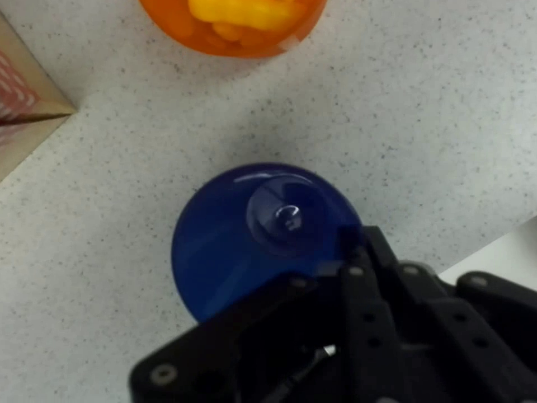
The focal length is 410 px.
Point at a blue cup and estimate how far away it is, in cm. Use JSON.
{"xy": [233, 241], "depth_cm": 17.3}
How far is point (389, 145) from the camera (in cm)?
21.9
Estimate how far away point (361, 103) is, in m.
0.22
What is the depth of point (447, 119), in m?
0.21
